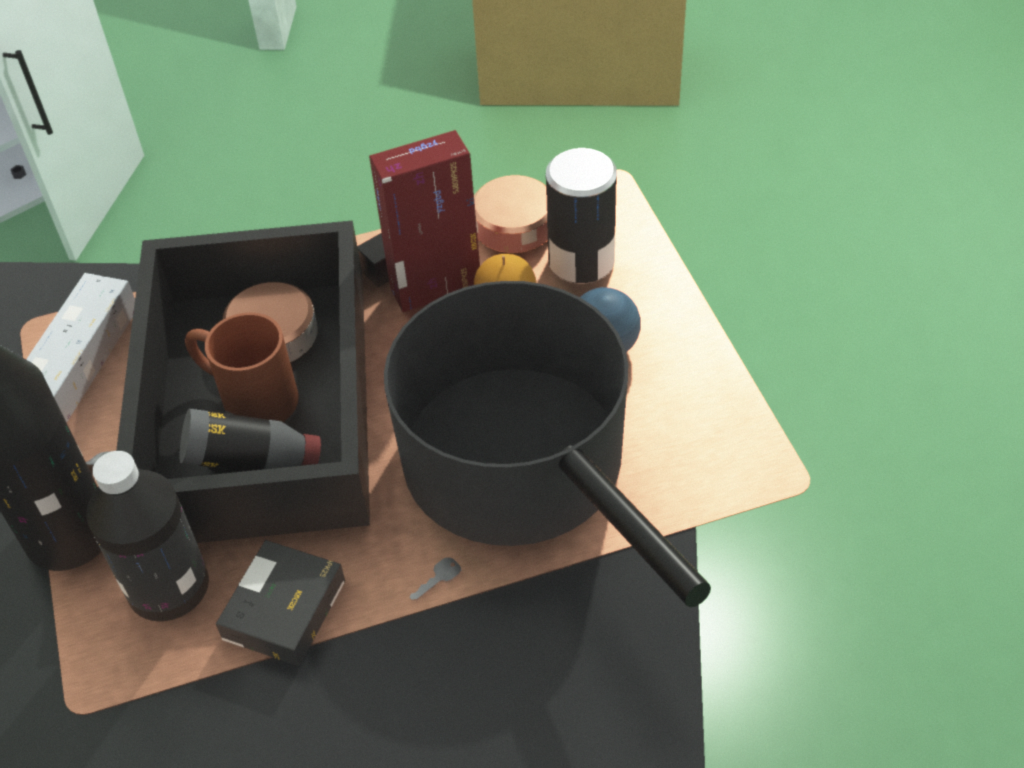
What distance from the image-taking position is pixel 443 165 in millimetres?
1169

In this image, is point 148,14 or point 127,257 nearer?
point 127,257

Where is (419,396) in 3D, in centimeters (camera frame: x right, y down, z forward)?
(-8.3, 1.1, 118.4)

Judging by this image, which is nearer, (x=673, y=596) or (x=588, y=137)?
(x=673, y=596)

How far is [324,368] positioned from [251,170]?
1.509 metres

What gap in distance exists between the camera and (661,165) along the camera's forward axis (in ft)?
8.547

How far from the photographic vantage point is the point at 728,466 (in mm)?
1150

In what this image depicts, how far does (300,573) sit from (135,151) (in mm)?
1797

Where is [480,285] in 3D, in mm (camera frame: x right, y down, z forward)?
(-27, -85, 1143)

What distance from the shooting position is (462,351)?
119.3 centimetres

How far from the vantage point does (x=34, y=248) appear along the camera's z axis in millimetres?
2529

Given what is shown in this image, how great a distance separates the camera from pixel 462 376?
3.991 ft

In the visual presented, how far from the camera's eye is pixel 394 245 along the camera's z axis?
1.215 metres

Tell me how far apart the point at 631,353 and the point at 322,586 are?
371 millimetres

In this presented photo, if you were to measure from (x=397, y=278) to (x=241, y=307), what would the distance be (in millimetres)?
149

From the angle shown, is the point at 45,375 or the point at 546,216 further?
the point at 546,216

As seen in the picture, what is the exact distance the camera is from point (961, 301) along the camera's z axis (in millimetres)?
2339

